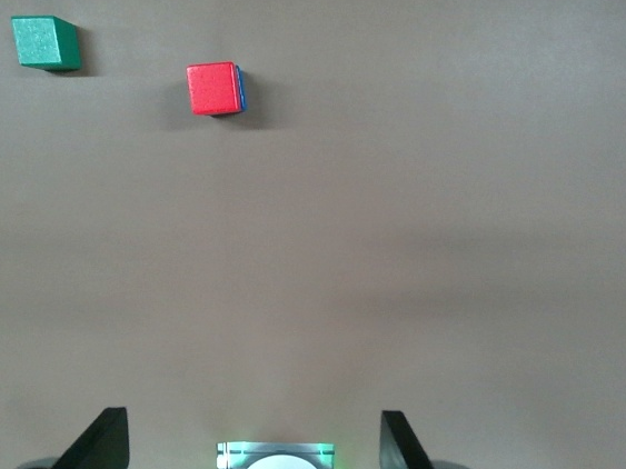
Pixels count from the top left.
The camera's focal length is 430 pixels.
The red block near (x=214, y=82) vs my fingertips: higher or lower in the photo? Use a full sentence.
In the photo, the red block near (x=214, y=82) appears higher than the fingertips.
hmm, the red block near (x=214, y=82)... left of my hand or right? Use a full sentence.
The side of the gripper that the red block near (x=214, y=82) is on is the left.
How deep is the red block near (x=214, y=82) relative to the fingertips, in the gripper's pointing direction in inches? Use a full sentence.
Ignoring sideways offset, the red block near (x=214, y=82) is ahead of the fingertips along the gripper's pointing direction by 13.2 inches.
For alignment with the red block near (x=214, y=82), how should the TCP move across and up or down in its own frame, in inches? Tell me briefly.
You'd move 2.6 inches left and 8.8 inches up.
